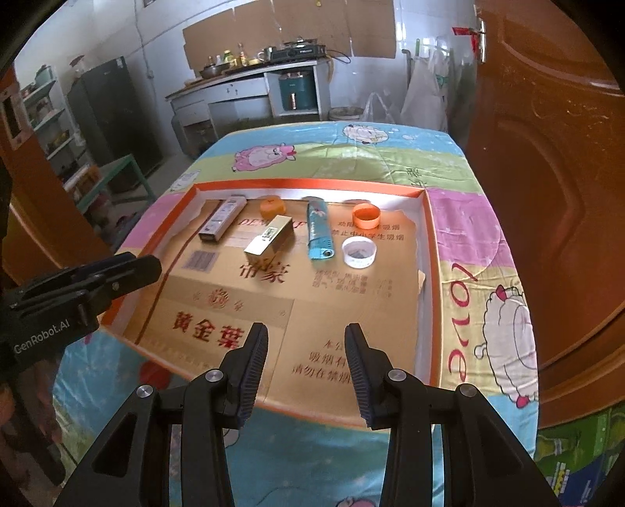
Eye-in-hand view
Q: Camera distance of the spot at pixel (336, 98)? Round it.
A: ~154 centimetres
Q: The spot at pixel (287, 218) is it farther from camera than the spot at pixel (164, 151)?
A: no
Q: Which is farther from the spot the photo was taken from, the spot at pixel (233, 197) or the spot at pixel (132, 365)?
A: the spot at pixel (233, 197)
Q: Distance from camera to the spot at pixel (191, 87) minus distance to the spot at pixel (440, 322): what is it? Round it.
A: ~109 centimetres
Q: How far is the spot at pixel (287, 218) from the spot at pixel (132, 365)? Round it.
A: ~22 centimetres
